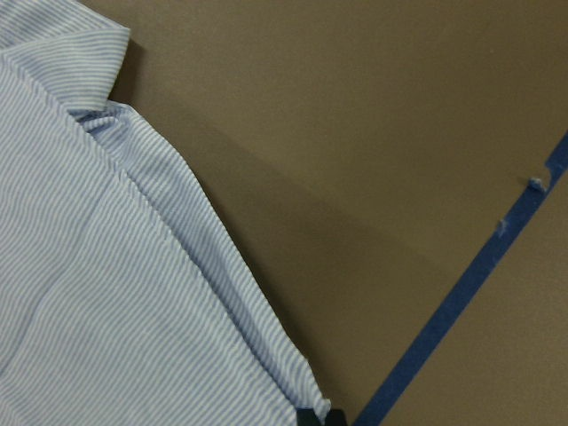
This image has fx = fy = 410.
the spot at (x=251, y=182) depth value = 21 centimetres.
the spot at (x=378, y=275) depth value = 20 centimetres.
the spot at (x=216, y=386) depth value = 17 centimetres.
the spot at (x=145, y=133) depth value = 21 centimetres.
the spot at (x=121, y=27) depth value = 21 centimetres.
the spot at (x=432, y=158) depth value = 20 centimetres.
